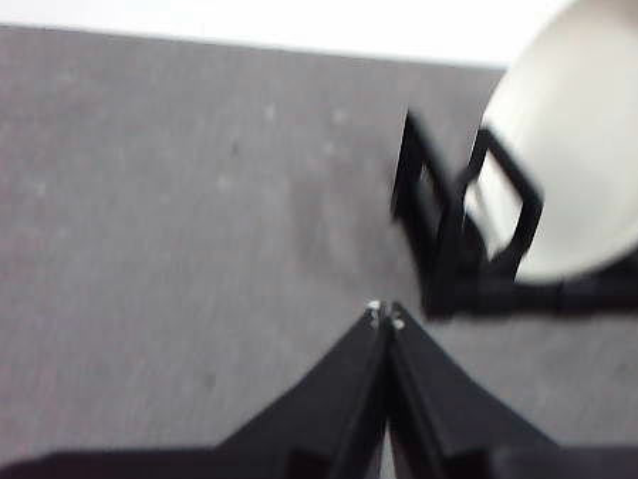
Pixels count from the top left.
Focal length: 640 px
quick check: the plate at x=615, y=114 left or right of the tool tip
right

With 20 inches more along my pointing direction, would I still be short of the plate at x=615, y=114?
No

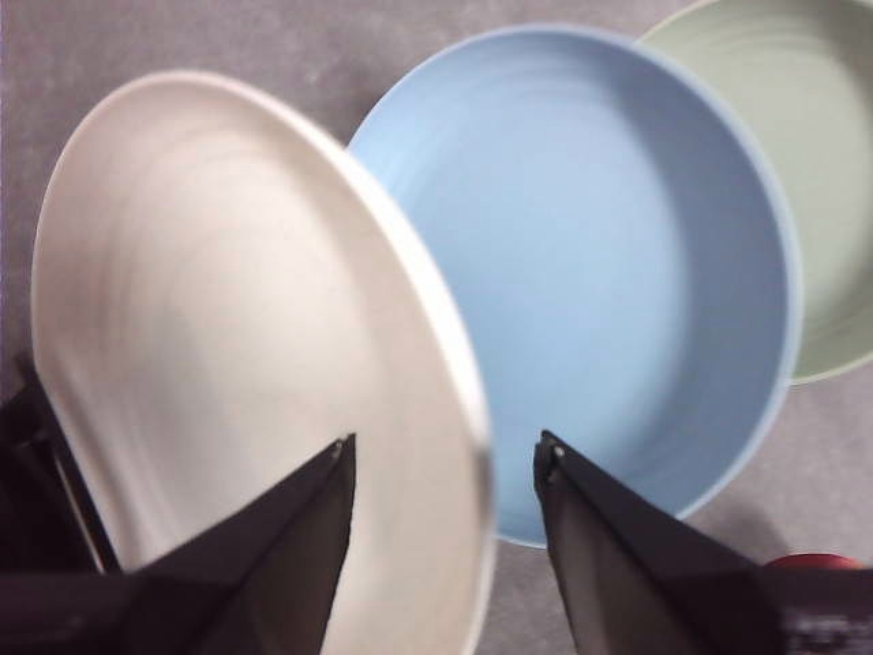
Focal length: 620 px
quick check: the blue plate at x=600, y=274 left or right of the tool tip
right

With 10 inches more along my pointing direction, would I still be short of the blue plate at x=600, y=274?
No

